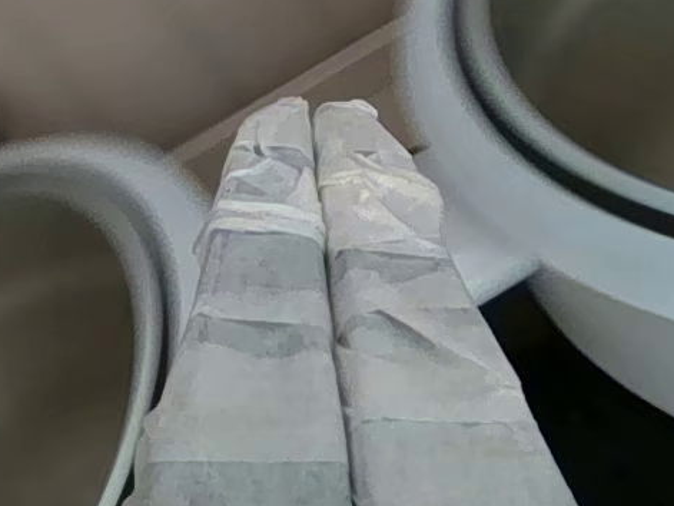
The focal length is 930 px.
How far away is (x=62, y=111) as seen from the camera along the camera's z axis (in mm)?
526

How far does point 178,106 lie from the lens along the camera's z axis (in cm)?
55.0

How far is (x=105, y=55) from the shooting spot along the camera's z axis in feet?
1.682

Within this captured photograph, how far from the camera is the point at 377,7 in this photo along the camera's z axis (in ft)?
1.800

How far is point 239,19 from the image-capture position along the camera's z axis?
1.721 ft

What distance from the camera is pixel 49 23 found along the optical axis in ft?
1.604
